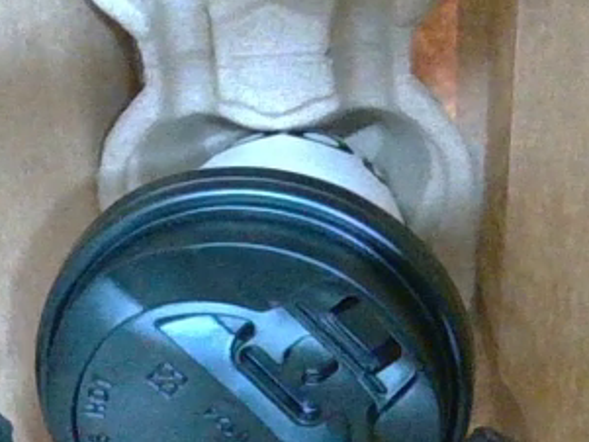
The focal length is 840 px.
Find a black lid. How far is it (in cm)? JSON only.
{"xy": [255, 360], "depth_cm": 15.4}
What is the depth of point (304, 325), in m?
0.151
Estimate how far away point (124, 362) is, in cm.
15.8
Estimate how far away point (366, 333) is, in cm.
15.1
